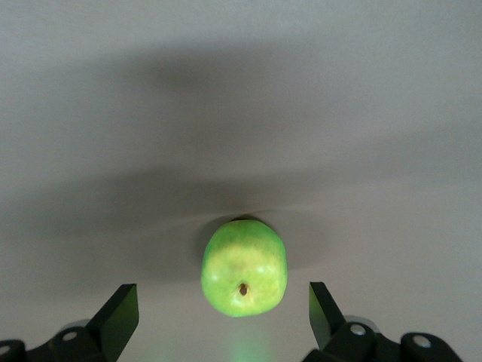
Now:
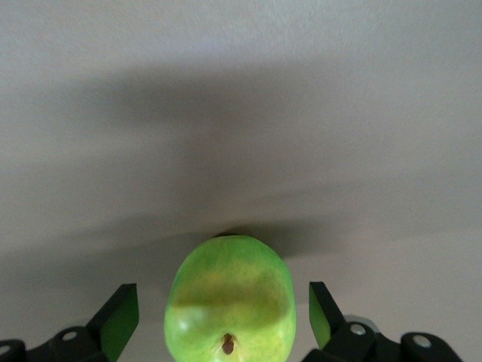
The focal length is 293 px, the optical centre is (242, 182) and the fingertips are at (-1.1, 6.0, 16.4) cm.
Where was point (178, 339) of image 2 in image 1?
[212, 285]
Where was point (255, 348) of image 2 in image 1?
[261, 291]
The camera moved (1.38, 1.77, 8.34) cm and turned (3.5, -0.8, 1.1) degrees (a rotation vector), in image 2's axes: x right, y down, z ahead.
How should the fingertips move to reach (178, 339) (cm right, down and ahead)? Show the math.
Match in image 1: (212, 285)
Lens distortion: small
Corrected for the turn = (212, 285) rotated by (-3.5, 0.8, -1.1) degrees = (218, 306)
Shift in x = 218 − 178 = 40 px
Pixels from centre = 218 − 242 = -24 px
Depth = (focal length × move right − pixels from centre × move ahead) ÷ shift = (293 × 1.38 − (-24) × 8.34) ÷ 40 = (404.34 − (-200.16)) ÷ 40 = 604.5 ÷ 40 = 15.1 cm
Right of the camera = (x − centre x) × depth ÷ focal length = (178 − 242) × 15.1 ÷ 293 = -3.3 cm
Down from the camera = (y − centre y) × depth ÷ focal length = (339 − 182) × 15.1 ÷ 293 = 8.1 cm
Offset = (right, down, depth) − fingertips = (-3.3, 8.1, 15.1) − (-1.1, 6.0, 16.4) = (-2.2, 2.1, -1.3) cm
Between the fingers? no
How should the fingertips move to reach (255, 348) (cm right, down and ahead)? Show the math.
Match in image 1: (261, 291)
Lens distortion: small
Corrected for the turn = (261, 291) rotated by (-3.5, 0.8, -1.1) degrees = (268, 312)
Shift in y = 312 − 348 = -36 px
Pixels from centre = 312 − 182 = 130 px
Depth = (focal length × move down − pixels from centre × move ahead) ÷ shift = (293 × 1.77 − 130 × 8.34) ÷ (-36) = (518.61 − 1084.2) ÷ (-36) = -565.59 ÷ (-36) = 15.7 cm
Right of the camera ≈ 0.7 cm
Down from the camera ≈ 9.1 cm
Offset = (right, down, depth) − fingertips = (0.7, 9.1, 15.7) − (-1.1, 6.0, 16.4) = (1.8, 3.1, -0.7) cm
Between the fingers? no
